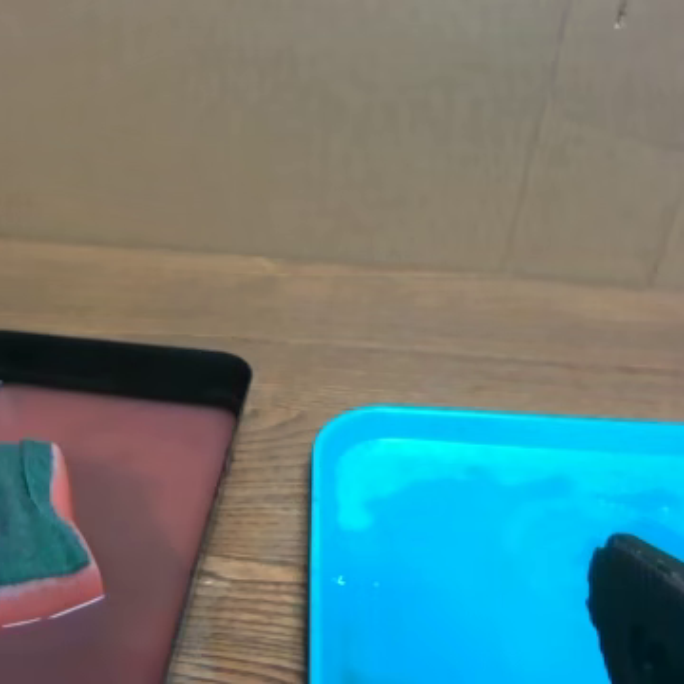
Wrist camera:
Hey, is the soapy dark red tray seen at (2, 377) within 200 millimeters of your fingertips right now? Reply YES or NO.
NO
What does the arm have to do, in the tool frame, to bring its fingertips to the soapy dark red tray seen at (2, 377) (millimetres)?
left by 189 millimeters; down by 123 millimeters; forward by 278 millimeters
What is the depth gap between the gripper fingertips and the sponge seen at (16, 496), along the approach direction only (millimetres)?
155 millimeters
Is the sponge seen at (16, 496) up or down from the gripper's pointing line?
down
